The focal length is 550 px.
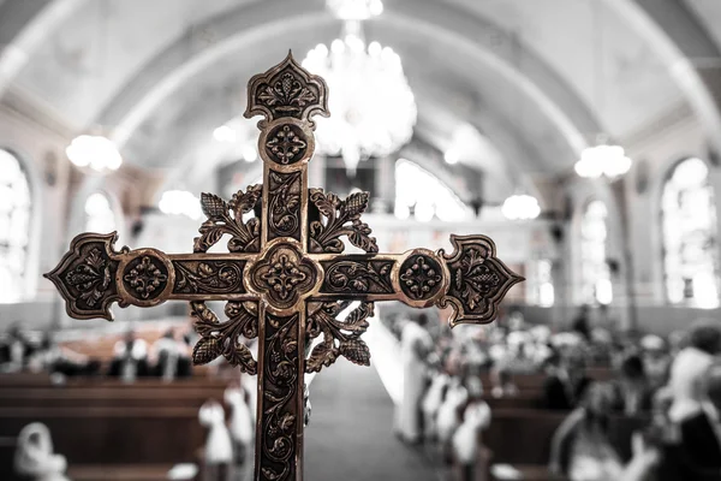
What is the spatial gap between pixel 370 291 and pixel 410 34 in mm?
14719

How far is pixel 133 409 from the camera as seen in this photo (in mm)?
4391

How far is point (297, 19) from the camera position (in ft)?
43.0

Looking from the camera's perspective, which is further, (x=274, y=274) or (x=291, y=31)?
(x=291, y=31)

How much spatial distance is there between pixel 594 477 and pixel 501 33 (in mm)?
11827

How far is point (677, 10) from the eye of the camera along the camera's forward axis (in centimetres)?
916

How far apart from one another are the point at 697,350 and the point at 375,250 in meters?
3.41

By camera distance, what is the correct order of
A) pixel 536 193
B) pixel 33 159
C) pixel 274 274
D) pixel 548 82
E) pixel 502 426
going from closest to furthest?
pixel 274 274 → pixel 502 426 → pixel 33 159 → pixel 548 82 → pixel 536 193

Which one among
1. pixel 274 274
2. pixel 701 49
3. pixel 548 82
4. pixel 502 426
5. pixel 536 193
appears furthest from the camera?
pixel 536 193

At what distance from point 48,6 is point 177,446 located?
8.00 metres

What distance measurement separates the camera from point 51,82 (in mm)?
11094

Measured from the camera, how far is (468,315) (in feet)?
4.05

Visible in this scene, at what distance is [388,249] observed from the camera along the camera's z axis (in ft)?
51.1

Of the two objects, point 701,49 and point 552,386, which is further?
point 701,49

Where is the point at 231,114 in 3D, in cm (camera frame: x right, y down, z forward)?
(-414, -403, 1752)

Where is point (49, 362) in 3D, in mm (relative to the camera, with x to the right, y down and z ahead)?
(-4266, 1675, 7504)

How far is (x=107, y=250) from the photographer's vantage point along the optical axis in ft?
4.11

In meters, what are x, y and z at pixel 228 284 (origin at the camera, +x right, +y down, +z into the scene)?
(-0.30, 0.10, 1.24)

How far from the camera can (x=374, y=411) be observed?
4258 mm

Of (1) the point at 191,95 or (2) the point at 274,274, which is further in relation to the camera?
(1) the point at 191,95

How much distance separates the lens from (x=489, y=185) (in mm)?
21109

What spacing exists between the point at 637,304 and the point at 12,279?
1357cm

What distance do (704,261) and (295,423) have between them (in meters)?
12.0
